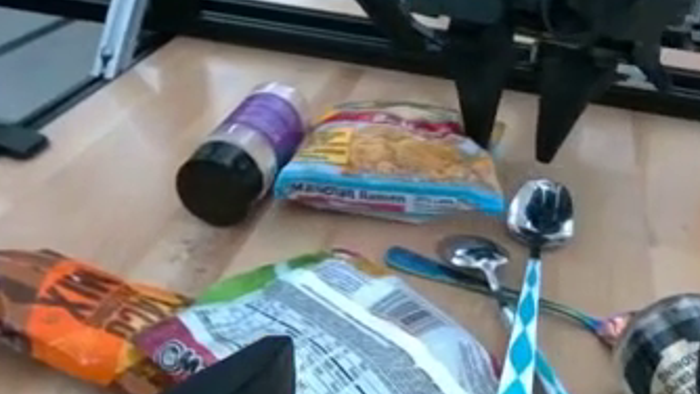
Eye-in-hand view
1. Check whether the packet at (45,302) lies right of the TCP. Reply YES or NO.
NO
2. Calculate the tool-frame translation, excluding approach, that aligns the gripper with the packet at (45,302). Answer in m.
left 0.179 m, then down 0.072 m
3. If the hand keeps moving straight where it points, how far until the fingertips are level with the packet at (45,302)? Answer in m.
0.171 m
